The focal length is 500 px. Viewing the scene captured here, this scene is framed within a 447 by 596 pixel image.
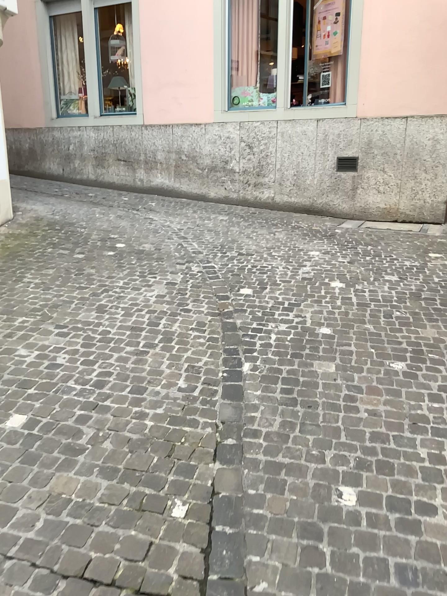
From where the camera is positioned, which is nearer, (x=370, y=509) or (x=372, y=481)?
(x=370, y=509)

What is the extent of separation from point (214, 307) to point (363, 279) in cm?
136

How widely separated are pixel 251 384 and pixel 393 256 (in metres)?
2.67

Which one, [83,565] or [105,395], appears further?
[105,395]

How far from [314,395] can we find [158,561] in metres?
1.23

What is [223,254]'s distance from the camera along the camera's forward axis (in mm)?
4914

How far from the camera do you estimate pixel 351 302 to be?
12.4 feet

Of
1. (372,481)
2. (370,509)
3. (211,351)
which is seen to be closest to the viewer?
(370,509)

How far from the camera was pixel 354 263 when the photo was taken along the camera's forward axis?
4625 mm

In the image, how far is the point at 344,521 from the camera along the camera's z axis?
1.81 m

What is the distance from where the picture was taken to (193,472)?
2.07 metres

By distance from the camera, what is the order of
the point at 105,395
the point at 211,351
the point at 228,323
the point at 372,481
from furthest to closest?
1. the point at 228,323
2. the point at 211,351
3. the point at 105,395
4. the point at 372,481

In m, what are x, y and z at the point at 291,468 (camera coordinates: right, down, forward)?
(0.29, 0.74, 2.10)

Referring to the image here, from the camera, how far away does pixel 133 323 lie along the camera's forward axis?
346 centimetres

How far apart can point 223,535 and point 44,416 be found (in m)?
1.11

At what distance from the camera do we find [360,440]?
7.38ft

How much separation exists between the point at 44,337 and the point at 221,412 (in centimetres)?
140

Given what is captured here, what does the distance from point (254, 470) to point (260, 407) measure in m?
0.47

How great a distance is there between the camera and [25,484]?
1.99 metres

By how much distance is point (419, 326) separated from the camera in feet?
11.1

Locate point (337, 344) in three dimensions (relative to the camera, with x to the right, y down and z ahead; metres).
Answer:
(0.73, 0.34, 3.16)

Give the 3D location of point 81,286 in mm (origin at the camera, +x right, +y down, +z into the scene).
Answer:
(-1164, -42, 4105)
